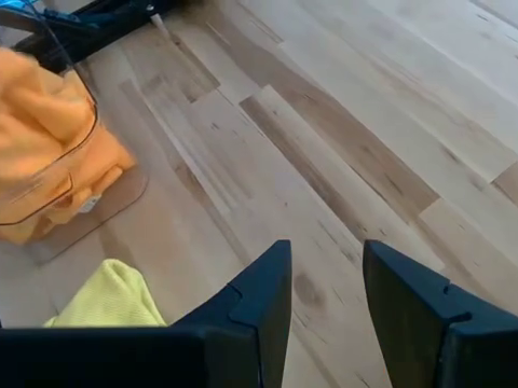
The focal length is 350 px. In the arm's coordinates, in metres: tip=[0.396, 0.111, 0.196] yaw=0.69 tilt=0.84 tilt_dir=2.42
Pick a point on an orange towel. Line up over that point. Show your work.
Orange towel: at (25, 128)
Where the gripper would land: (354, 326)
Offset right in the image ≈ -0.263 m
Offset up in the image ≈ 0.150 m
Image right, in the arm's axes = (cos(yaw), sin(yaw)) = (cos(0.69), sin(0.69)) = (0.771, 0.637)
Image up, in the arm's axes = (-sin(yaw), cos(yaw)) = (-0.637, 0.771)
Move = offset right · image right + offset up · image up = -0.263 · (0.771, 0.637) + 0.150 · (-0.637, 0.771) = (-0.298, -0.052) m
Target = tip + move = (0.396, 0.111) + (-0.298, -0.052) = (0.098, 0.059) m
Distance to move = √((-0.298)² + (-0.052)²) = 0.303 m
Lined up before the move (within 0.02 m)? 0.303 ≥ 0.02, so no
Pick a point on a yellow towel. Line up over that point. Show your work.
Yellow towel: at (113, 302)
Where the gripper would land: (354, 326)
Offset right in the image ≈ -0.201 m
Offset up in the image ≈ 0.018 m
Image right, in the arm's axes = (cos(yaw), sin(yaw)) = (cos(0.69), sin(0.69)) = (0.771, 0.637)
Image up, in the arm's axes = (-sin(yaw), cos(yaw)) = (-0.637, 0.771)
Move = offset right · image right + offset up · image up = -0.201 · (0.771, 0.637) + 0.018 · (-0.637, 0.771) = (-0.166, -0.114) m
Target = tip + move = (0.396, 0.111) + (-0.166, -0.114) = (0.230, -0.003) m
Distance to move = √((-0.166)² + (-0.114)²) = 0.201 m
Lined up before the move (within 0.02 m)? 0.201 ≥ 0.02, so no
